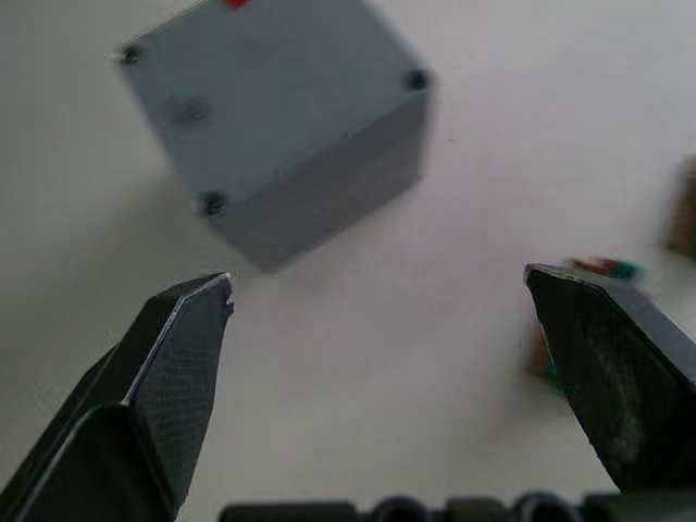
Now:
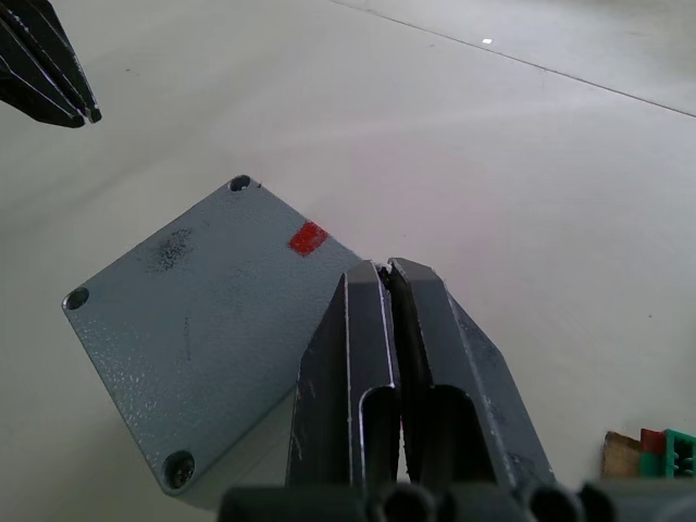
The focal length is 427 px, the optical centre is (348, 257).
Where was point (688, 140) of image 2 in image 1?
out of view
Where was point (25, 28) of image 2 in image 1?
out of view
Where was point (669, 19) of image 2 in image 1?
out of view
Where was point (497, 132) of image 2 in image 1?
out of view
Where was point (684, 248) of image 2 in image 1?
out of view
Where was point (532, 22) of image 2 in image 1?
out of view
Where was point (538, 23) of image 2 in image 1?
out of view
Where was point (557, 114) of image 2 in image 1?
out of view
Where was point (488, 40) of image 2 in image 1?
out of view
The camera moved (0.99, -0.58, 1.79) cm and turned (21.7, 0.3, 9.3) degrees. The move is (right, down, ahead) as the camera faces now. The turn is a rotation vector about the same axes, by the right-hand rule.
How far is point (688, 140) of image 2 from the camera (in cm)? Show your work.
Same point in image 1: out of view, so can't triangulate
Depth by eye ≈ 19.5 cm
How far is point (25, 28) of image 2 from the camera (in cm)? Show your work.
Same point in image 1: out of view, so can't triangulate
Depth by eye ≈ 13.3 cm
